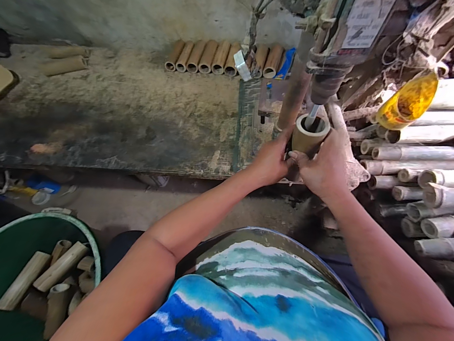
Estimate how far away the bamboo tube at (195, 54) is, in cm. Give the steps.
Endpoints: (200, 40), (190, 72)
Real size ≈ 16.3 cm
Size in pixels = √((200 − 190)² + (72 − 40)²) = 34 px
Focal length ≈ 200 px
Depth = focal length × real size ÷ size in pixels = 200 × 16.3 ÷ 34 = 95.9 cm
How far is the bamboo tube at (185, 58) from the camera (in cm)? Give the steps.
Endpoints: (189, 41), (179, 72)
Real size ≈ 15.5 cm
Size in pixels = √((189 − 179)² + (72 − 41)²) = 33 px
Depth = focal length × real size ÷ size in pixels = 200 × 15.5 ÷ 33 = 93.9 cm
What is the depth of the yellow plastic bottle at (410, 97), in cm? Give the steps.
Endpoints: (382, 126), (437, 74)
Real size ≈ 21.9 cm
Size in pixels = √((437 − 382)² + (126 − 74)²) = 76 px
Depth = focal length × real size ÷ size in pixels = 200 × 21.9 ÷ 76 = 57.6 cm
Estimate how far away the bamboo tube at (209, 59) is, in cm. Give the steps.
Endpoints: (212, 40), (203, 73)
Real size ≈ 16.5 cm
Size in pixels = √((212 − 203)² + (73 − 40)²) = 34 px
Depth = focal length × real size ÷ size in pixels = 200 × 16.5 ÷ 34 = 97.1 cm
